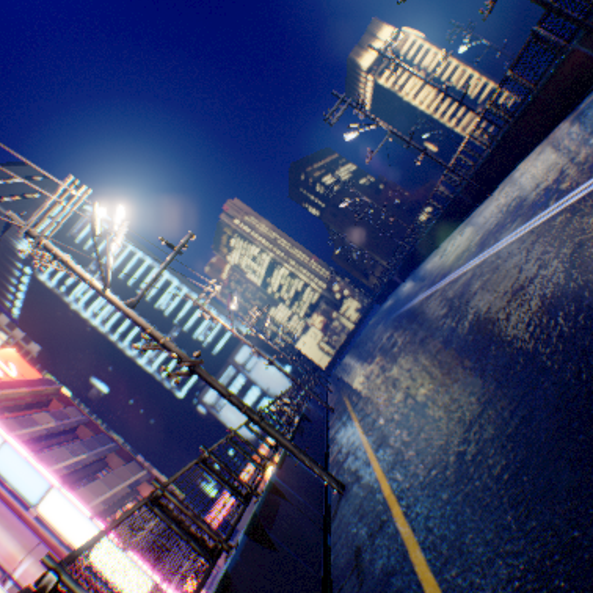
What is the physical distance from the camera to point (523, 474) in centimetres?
424

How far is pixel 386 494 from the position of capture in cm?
759

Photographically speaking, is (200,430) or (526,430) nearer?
(526,430)

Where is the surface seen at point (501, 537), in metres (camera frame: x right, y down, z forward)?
(1.52, 1.75, 3.98)

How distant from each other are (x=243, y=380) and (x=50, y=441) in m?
42.6

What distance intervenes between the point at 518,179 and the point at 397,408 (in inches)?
441

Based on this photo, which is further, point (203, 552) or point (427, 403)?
point (427, 403)

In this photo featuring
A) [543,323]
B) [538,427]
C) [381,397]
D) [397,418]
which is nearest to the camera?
[538,427]

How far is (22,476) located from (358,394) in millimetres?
17973

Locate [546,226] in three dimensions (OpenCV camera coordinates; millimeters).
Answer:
(4539, -1302, 8950)

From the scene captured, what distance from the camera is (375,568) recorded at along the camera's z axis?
609cm

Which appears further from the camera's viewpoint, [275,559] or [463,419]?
[275,559]

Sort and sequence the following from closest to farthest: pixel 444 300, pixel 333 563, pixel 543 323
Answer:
pixel 543 323, pixel 333 563, pixel 444 300

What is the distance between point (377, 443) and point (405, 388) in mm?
1610

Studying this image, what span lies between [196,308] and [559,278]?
2976 inches

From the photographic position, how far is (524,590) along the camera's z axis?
3344 millimetres

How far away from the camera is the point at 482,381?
22.1ft

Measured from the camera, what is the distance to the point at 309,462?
10.8 meters

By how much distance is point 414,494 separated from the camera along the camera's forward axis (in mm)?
6426

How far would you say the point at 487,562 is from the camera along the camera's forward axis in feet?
13.0

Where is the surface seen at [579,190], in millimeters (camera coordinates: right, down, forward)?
(4867, -1848, 8390)

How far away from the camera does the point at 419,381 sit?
10656mm

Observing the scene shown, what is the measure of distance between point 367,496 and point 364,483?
797 mm
